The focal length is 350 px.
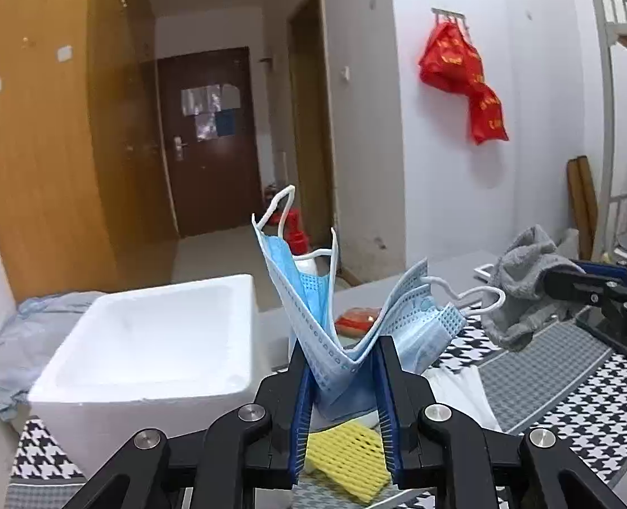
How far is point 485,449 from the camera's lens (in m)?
0.057

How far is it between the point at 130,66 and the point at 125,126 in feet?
1.759

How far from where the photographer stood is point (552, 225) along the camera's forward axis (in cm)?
190.0

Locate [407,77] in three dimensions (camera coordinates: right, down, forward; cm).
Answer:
(38.7, -75.4, 130.0)

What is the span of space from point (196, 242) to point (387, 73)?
2793 mm

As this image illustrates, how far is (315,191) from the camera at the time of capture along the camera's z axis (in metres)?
2.953

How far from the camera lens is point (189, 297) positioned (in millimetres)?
329

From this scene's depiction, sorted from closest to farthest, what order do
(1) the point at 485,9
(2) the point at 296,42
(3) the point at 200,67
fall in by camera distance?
(1) the point at 485,9 < (2) the point at 296,42 < (3) the point at 200,67

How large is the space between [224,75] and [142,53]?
123.0 cm

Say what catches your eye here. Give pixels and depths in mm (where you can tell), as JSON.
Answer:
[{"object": "open white foam box", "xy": [154, 344], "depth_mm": 341}, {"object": "yellow mesh sponge", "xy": [346, 456]}, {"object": "orange packet", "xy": [358, 318], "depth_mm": 498}]

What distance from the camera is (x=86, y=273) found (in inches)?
48.69

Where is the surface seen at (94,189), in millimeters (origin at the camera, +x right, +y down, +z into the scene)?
(-866, -253, 1154)

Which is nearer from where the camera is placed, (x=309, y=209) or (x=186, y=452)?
(x=186, y=452)

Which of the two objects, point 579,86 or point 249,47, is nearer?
point 579,86

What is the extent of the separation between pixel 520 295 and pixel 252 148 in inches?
151.08

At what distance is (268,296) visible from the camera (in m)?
2.314

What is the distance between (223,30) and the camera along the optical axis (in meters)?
3.179

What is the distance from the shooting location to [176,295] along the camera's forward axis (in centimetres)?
32.8
